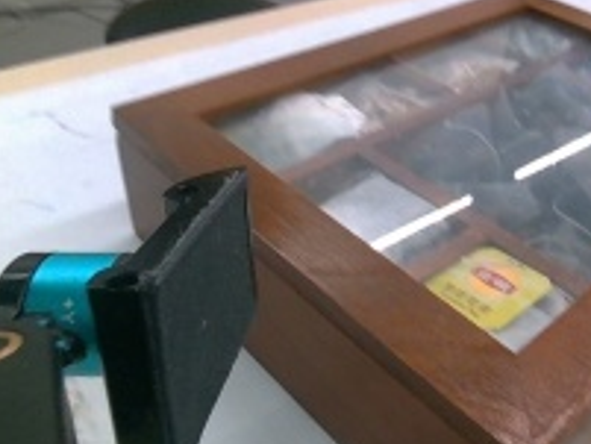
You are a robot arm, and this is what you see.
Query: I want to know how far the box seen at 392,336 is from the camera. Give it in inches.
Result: 6.3 inches
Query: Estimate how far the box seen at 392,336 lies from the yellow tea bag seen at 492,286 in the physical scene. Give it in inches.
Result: 1.7 inches
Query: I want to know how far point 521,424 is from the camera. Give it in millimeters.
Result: 139 millimeters
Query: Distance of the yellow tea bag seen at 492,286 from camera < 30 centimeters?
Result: yep
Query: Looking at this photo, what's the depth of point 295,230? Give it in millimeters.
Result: 193 millimeters
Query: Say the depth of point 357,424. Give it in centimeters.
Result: 18.7 centimeters
